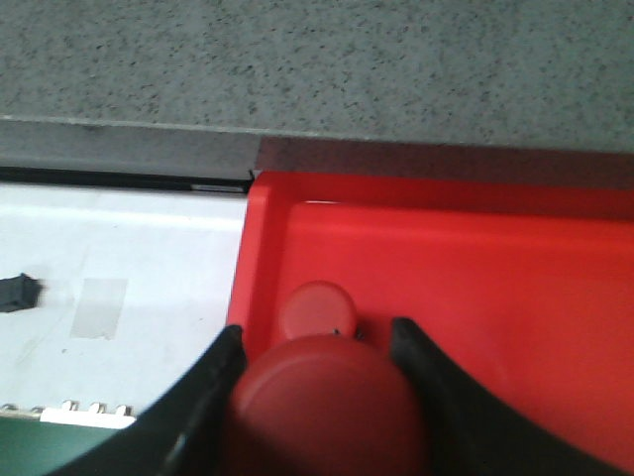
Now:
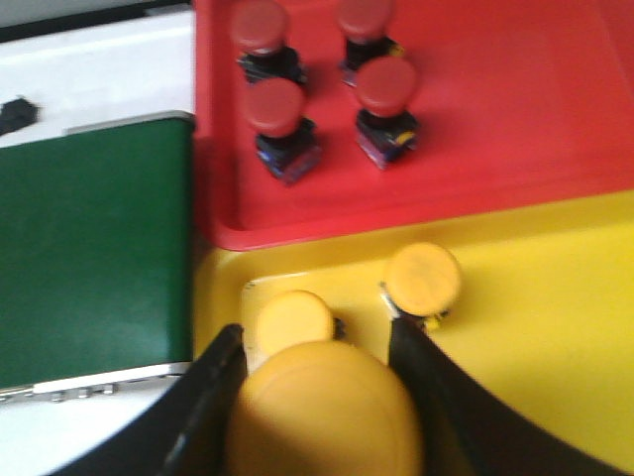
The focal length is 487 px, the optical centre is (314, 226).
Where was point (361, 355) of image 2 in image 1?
moved
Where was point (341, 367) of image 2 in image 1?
moved
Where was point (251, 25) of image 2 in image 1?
[312, 314]
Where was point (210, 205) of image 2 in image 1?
out of view
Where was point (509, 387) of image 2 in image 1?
out of view
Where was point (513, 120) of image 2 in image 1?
out of view
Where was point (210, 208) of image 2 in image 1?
out of view
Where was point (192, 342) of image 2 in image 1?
out of view
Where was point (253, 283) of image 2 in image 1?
out of view
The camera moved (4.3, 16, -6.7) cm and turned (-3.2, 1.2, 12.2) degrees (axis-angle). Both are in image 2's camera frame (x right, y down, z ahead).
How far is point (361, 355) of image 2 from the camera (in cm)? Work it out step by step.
In image 1: it moved, so can't triangulate
Depth ≈ 9.3 cm
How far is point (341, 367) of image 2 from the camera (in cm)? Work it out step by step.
In image 1: it moved, so can't triangulate
Depth ≈ 9.0 cm
